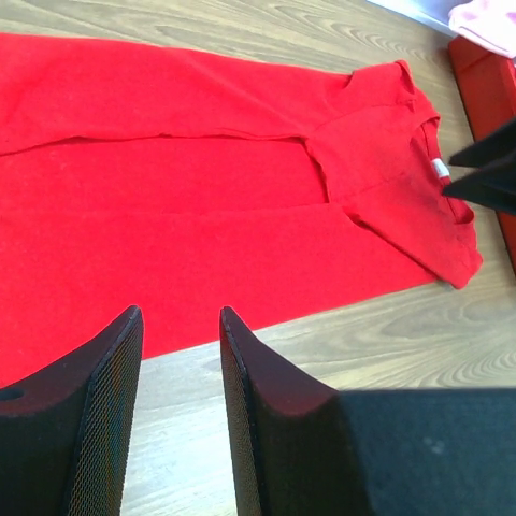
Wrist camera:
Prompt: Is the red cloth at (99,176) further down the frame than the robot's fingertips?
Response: no

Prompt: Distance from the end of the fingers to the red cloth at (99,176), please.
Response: about 21.3 cm

